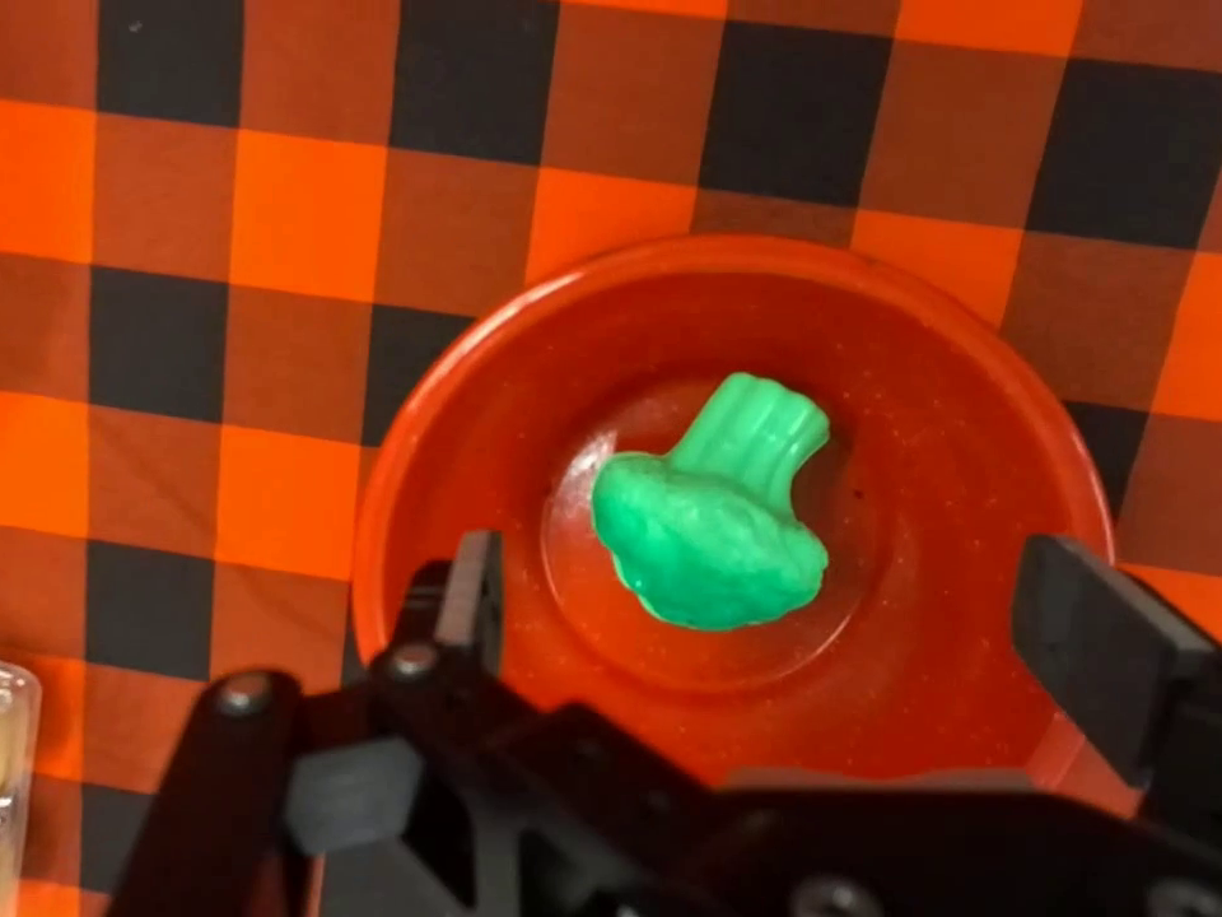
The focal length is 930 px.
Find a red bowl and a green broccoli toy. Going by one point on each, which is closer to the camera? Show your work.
Red bowl: at (875, 689), depth ≈ 24.3 cm
Green broccoli toy: at (705, 536), depth ≈ 20.3 cm
Compare the depths: 20.3 < 24.3
Answer: green broccoli toy
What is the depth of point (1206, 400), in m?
0.234
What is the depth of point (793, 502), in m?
0.247
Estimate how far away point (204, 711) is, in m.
0.105
